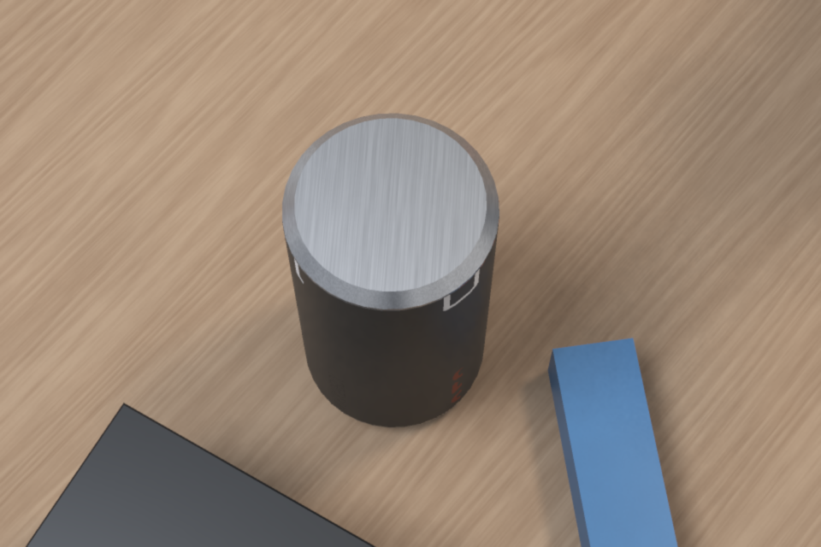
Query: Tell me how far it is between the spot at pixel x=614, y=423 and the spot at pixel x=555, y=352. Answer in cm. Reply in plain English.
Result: 3.3 cm or so.
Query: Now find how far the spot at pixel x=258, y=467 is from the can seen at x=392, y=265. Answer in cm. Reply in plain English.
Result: Roughly 13.4 cm in a straight line.
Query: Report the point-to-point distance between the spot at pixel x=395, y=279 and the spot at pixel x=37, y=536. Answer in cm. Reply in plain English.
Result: Roughly 13.6 cm.
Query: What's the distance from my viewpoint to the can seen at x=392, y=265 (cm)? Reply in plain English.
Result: Around 47.2 cm.
